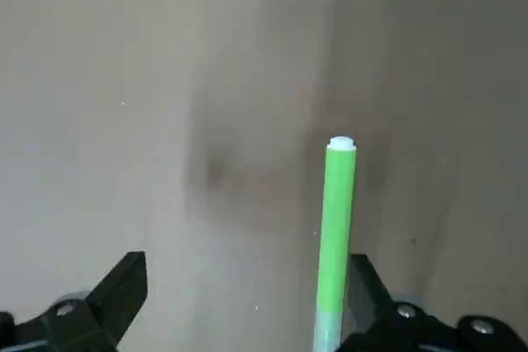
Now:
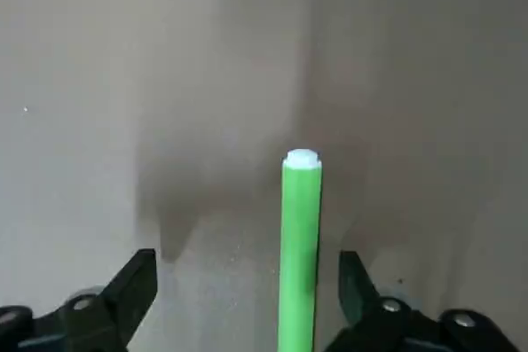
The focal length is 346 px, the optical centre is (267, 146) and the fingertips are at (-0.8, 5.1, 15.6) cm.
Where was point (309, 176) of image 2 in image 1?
[347, 157]
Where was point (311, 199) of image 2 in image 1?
[348, 177]
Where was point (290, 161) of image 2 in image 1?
[333, 145]
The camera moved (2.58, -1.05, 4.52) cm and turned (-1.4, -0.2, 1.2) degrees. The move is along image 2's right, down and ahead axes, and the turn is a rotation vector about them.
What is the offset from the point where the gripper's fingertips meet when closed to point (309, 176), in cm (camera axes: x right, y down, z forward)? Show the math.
Same point in image 1: (347, 157)
Lens distortion: small
Without the rotation = (347, 157) rotated by (1.4, 0.2, -1.2) degrees = (348, 147)
Parallax in x = 348 − 309 = 39 px
Pixels from centre = 348 − 267 = 81 px
Depth = (focal length × move right − pixels from centre × move ahead) ÷ parallax = (346 × 2.58 − 81 × 4.52) ÷ 39 = (892.68 − 366.12) ÷ 39 = 526.56 ÷ 39 = 13.5 cm
Right of the camera = (x − centre x) × depth ÷ focal length = (309 − 267) × 13.5 ÷ 346 = 1.6 cm
Down from the camera = (y − centre y) × depth ÷ focal length = (176 − 146) × 13.5 ÷ 346 = 1.2 cm
From the fingertips = (right, down, depth) − fingertips = (1.6, 1.2, 13.5) − (-0.8, 5.1, 15.6) = (2.4, -3.9, -2.1) cm
Between the fingers? no
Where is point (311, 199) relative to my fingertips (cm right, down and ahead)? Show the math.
Same point in image 1: (348, 177)
Lens distortion: small
Without the rotation = (348, 177) rotated by (1.4, 0.2, -1.2) degrees = (350, 167)
Parallax in x = 350 − 311 = 39 px
Pixels from centre = 350 − 267 = 83 px
Depth = (focal length × move right − pixels from centre × move ahead) ÷ parallax = (346 × 2.58 − 83 × 4.52) ÷ 39 = (892.68 − 375.16) ÷ 39 = 517.52 ÷ 39 = 13.3 cm
Right of the camera = (x − centre x) × depth ÷ focal length = (311 − 267) × 13.3 ÷ 346 = 1.7 cm
Down from the camera = (y − centre y) × depth ÷ focal length = (199 − 146) × 13.3 ÷ 346 = 2.0 cm
From the fingertips = (right, down, depth) − fingertips = (1.7, 2.0, 13.3) − (-0.8, 5.1, 15.6) = (2.5, -3.1, -2.3) cm
Between the fingers? no
